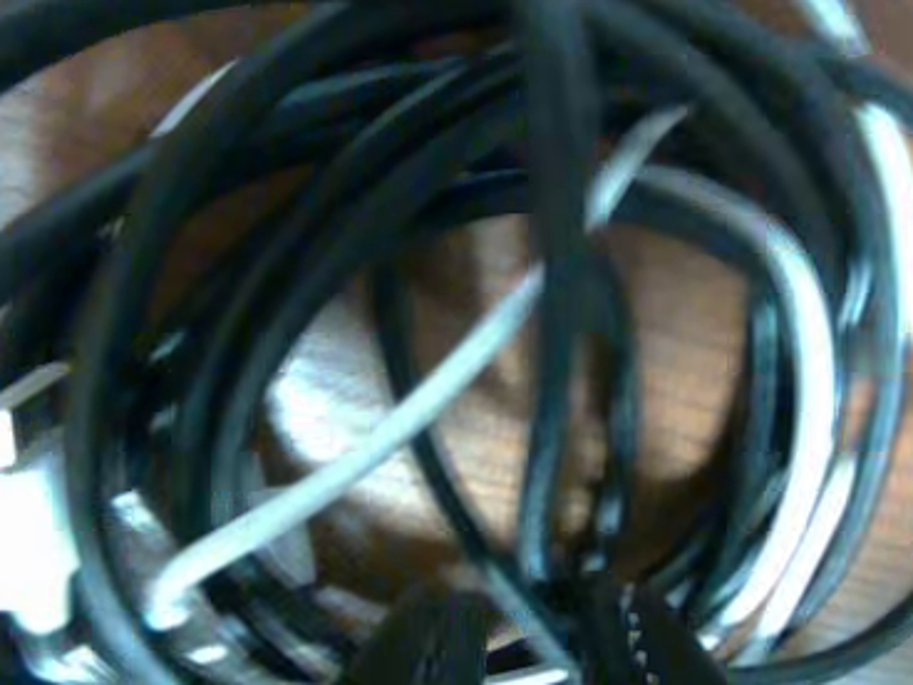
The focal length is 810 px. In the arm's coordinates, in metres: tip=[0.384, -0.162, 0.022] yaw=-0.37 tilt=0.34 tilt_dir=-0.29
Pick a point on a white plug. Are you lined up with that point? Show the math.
White plug: pixel (18, 514)
Spot straight below the gripper: (468, 501)
Error right in the image ≈ -0.053 m
Error up in the image ≈ 0.018 m
Image right, in the arm's axes = (cos(yaw), sin(yaw)) = (cos(-0.37), sin(-0.37)) = (0.932, -0.362)
Image up, in the arm's axes = (-sin(yaw), cos(yaw)) = (0.362, 0.932)
Move = error right · image right + error up · image up = -0.053 · (0.932, -0.362) + 0.018 · (0.362, 0.932) = (-0.043, 0.036) m
Target = tip + move = (0.384, -0.162) + (-0.043, 0.036) = (0.341, -0.126) m
Length of the move = √((-0.043)² + 0.036²) = 0.056 m
Lined up (within 0.02 m)? 0.056 ≥ 0.02, so no
